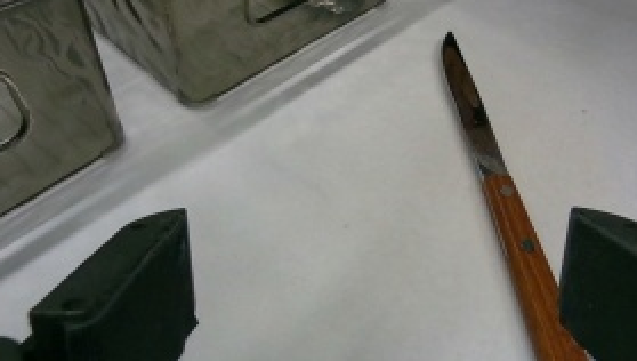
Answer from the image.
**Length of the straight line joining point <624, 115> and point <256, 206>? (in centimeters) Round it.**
about 20cm

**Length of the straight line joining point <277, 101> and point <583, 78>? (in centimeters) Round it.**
about 18cm

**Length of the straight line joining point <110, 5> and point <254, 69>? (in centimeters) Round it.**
about 7cm

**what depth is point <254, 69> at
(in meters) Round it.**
about 0.25m

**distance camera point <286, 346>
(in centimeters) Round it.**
about 17cm

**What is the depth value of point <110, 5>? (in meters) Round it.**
about 0.23m

